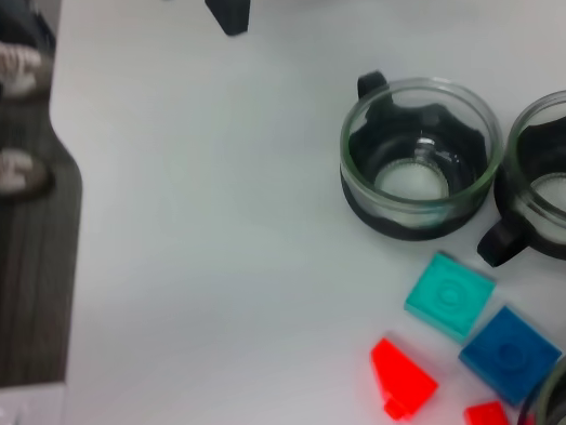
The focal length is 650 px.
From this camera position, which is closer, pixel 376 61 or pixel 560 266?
pixel 560 266

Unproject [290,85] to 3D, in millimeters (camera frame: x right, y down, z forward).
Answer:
(5, -78, 402)

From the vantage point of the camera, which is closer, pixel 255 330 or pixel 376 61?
pixel 255 330

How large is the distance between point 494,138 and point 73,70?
267 mm

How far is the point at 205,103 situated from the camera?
402 millimetres

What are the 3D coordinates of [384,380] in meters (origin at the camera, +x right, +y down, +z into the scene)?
(0.046, 0.077, 0.300)

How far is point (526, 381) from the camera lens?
0.965ft

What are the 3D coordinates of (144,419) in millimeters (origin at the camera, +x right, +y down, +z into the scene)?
(-65, 97, 310)

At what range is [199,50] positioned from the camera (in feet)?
1.392

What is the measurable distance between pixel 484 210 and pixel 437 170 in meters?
0.033

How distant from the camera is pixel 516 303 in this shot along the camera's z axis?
32.0 centimetres

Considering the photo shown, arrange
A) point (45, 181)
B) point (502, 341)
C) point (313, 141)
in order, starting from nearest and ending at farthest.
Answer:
1. point (502, 341)
2. point (313, 141)
3. point (45, 181)

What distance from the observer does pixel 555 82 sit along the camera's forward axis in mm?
382

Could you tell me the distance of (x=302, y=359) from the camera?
1.040 ft

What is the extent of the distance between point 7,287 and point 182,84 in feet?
3.245

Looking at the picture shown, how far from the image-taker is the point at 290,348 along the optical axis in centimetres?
32.0

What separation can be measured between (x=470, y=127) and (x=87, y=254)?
8.42 inches

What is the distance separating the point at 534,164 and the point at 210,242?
0.575ft

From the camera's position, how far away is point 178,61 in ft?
1.384

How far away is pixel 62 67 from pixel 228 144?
0.433 ft

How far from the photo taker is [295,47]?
16.42 inches

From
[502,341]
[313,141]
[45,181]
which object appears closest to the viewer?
[502,341]

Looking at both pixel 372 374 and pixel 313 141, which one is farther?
pixel 313 141
